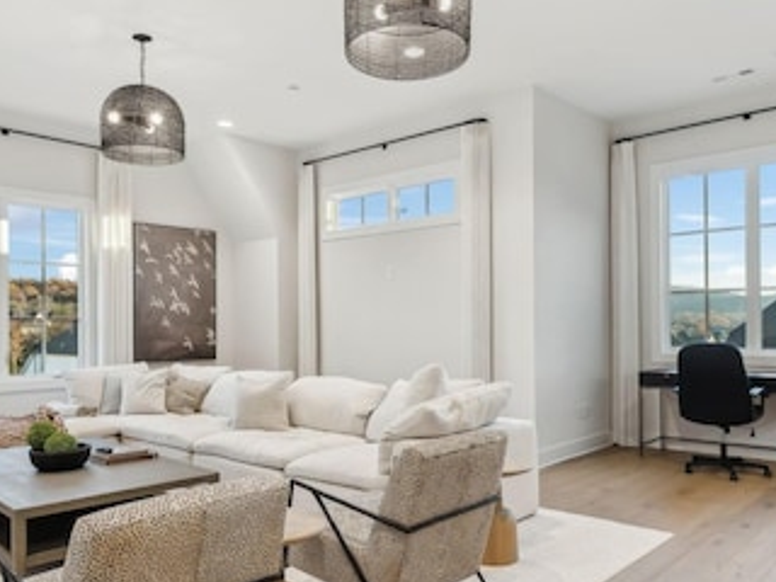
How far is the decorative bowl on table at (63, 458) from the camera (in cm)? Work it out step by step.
Edge pixels: (30, 460), (90, 452)
Physical size: about 32.6 cm
Apparent size = sqrt((90 - 30)^2 + (460 - 452)^2) = 61 px
Focal length: about 690 px
Depth = focal length * physical size / apparent size = 690 * 32.6 / 61 = 368.8 cm
